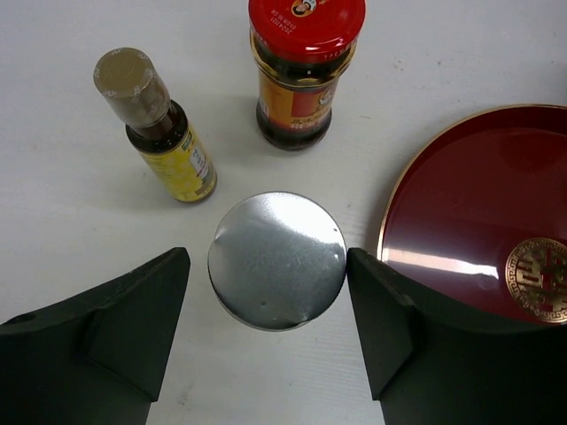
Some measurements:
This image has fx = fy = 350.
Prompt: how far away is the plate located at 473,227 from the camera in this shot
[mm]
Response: 298 mm.

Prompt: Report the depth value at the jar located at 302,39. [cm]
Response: 18.5 cm.

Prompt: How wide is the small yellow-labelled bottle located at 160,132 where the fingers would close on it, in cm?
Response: 3.6 cm.

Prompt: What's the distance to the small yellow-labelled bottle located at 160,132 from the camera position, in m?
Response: 0.192 m.

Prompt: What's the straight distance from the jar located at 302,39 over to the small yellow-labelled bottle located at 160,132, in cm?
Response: 9.3 cm.

